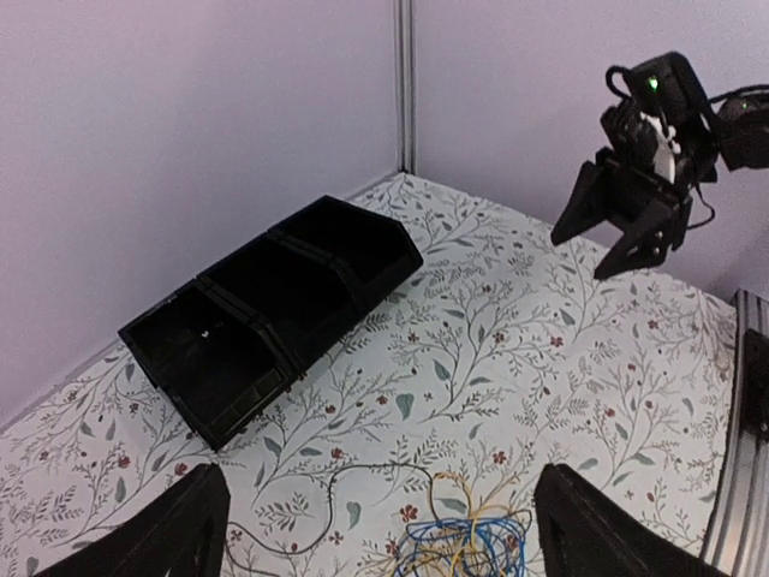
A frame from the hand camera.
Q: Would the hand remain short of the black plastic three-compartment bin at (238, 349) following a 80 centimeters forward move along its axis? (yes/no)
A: No
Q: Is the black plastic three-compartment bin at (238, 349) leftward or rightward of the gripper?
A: left
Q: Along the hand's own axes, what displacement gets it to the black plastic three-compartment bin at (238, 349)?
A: Left: 17.6 centimeters, down: 19.1 centimeters, forward: 33.3 centimeters
